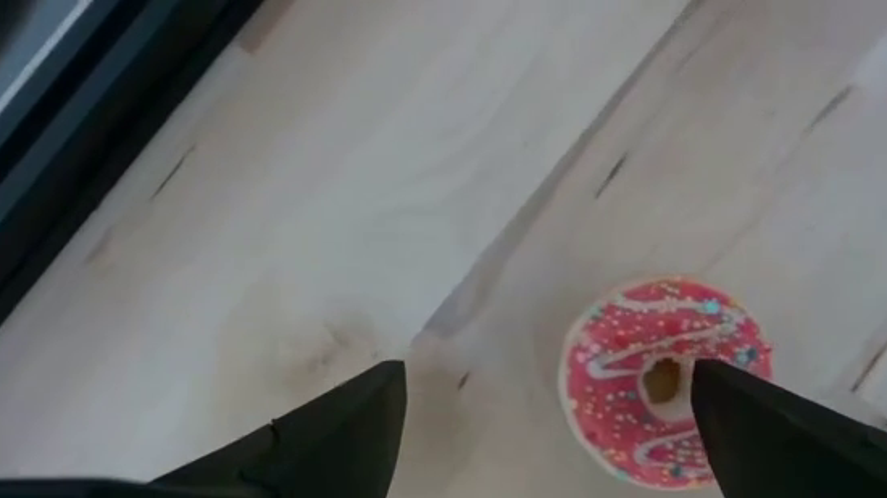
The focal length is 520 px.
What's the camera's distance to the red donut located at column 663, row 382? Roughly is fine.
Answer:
Around 13 cm
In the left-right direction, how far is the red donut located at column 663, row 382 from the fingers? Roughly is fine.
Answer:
Right 3 cm
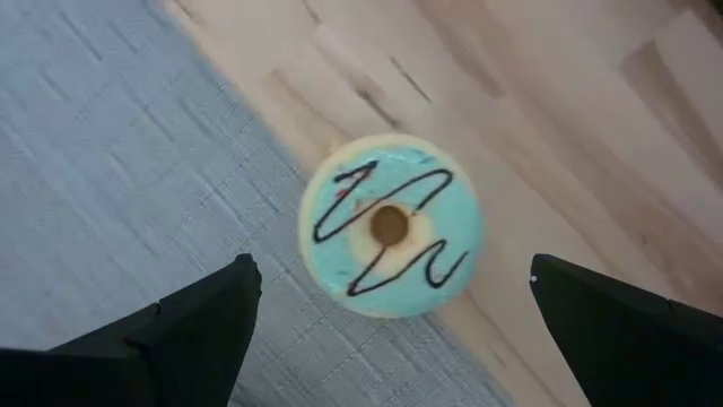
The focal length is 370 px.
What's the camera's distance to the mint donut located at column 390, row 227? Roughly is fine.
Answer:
Around 17 cm
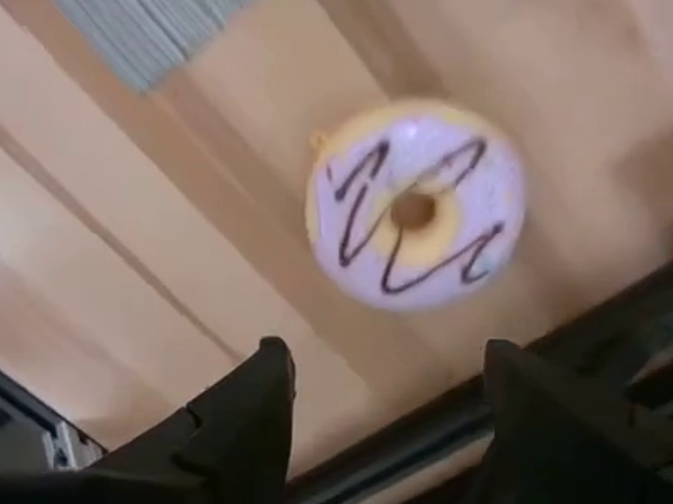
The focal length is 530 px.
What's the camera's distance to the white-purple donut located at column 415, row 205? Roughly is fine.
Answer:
Around 21 cm
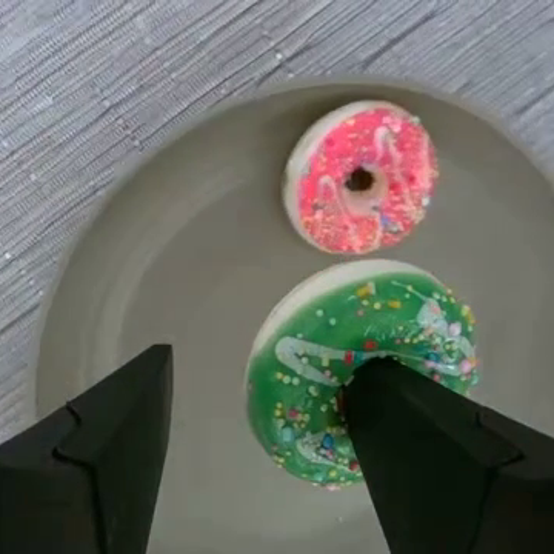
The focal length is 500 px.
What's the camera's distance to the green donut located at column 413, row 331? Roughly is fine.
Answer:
Around 10 cm
